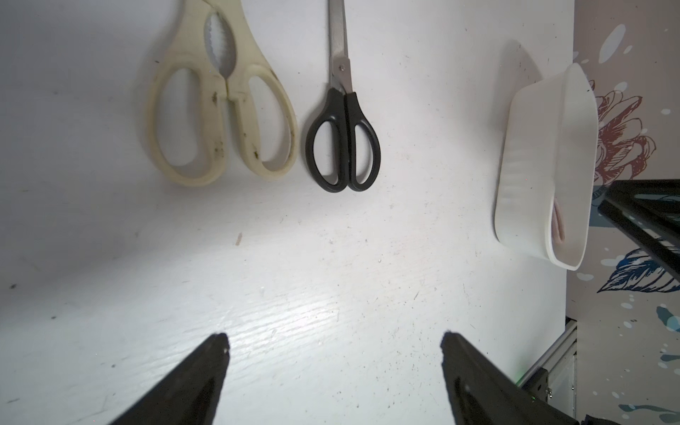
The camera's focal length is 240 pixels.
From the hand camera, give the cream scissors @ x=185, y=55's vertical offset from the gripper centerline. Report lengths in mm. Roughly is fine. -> up by 99 millimetres
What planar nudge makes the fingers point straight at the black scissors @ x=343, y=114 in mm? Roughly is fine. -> right by 6 millimetres, up by 66 millimetres
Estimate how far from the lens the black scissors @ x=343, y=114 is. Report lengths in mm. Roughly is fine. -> about 182 millimetres
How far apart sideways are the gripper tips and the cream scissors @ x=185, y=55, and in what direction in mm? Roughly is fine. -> left by 80 millimetres
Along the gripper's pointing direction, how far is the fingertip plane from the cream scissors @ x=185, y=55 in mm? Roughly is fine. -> about 85 millimetres
